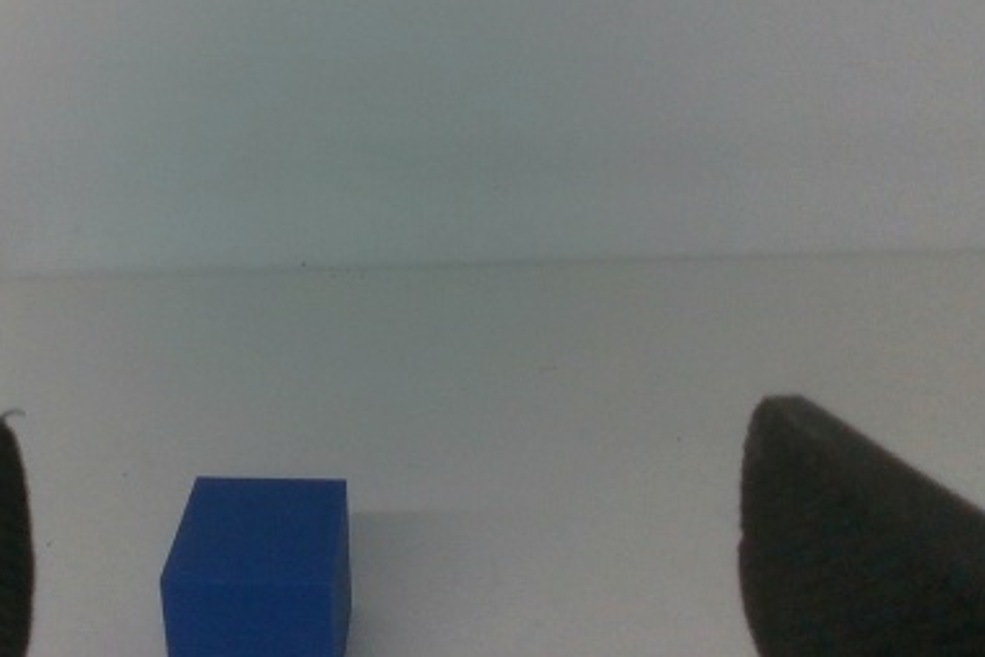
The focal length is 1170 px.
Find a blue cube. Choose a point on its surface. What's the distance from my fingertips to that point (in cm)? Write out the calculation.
Where the fingertips would meet: at (384, 499), depth ≈ 11.9 cm
Blue cube: at (257, 578), depth ≈ 33.1 cm
Ahead = object depth - fingertip depth = 33.1 - 11.9 = 21.2 cm
Right of the fingertips ≈ -2.9 cm
Down from the fingertips ≈ 7.7 cm
Straight-line distance = √(ahead² + right² + down²) = √(21.2² + (-2.9)² + 7.7²) = 22.7 cm
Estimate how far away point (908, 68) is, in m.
0.596
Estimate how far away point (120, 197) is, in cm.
63.3
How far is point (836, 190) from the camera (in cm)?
62.2
